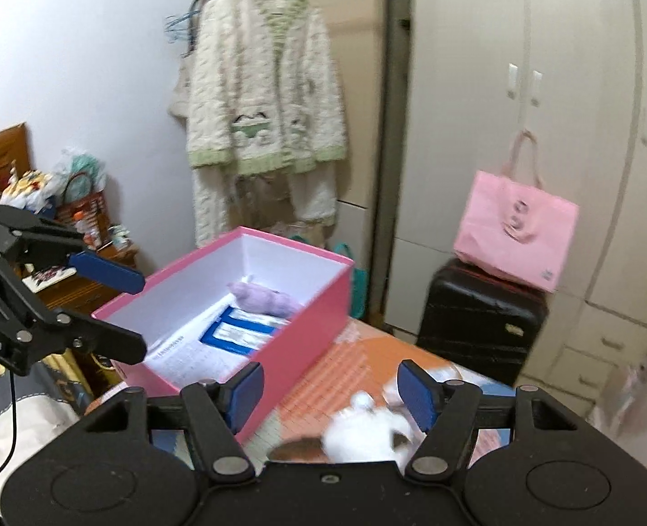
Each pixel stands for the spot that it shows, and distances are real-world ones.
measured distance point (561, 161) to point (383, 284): 842 millimeters
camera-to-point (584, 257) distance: 801 millimeters
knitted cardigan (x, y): (262, 105)
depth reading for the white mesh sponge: No white mesh sponge in view
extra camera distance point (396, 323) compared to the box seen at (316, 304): 912 millimeters
